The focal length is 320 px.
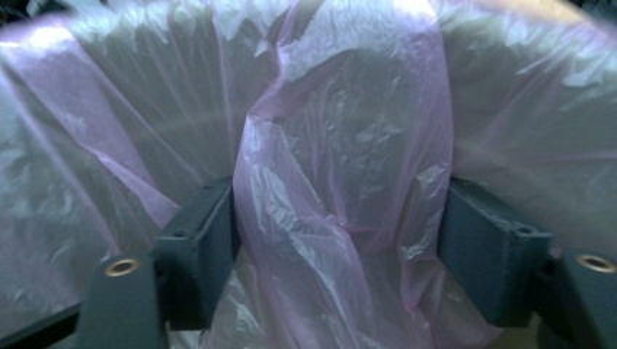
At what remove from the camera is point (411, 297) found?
109 mm

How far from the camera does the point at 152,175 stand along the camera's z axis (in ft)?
0.395

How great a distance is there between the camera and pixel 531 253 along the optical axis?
67 mm

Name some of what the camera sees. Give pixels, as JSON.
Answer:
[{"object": "pink film", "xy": [342, 218]}]

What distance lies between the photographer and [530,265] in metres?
0.068
